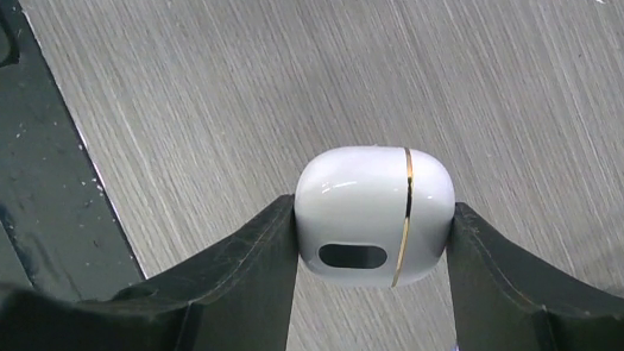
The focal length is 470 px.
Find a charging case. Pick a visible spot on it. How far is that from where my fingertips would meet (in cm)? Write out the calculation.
Where the fingertips would meet: pixel (372, 214), depth ≈ 14.9 cm
Charging case: pixel (374, 206), depth ≈ 11.9 cm
Forward = object depth - fingertip depth = 11.9 - 14.9 = -3.0 cm
Right of the fingertips ≈ 0.1 cm
Down from the fingertips ≈ -0.6 cm
Distance = √(forward² + right² + down²) = √((-3.0)² + 0.1² + (-0.6)²) = 3.1 cm
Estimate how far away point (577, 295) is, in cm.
7.3
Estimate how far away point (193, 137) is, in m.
0.305
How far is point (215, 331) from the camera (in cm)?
7.0
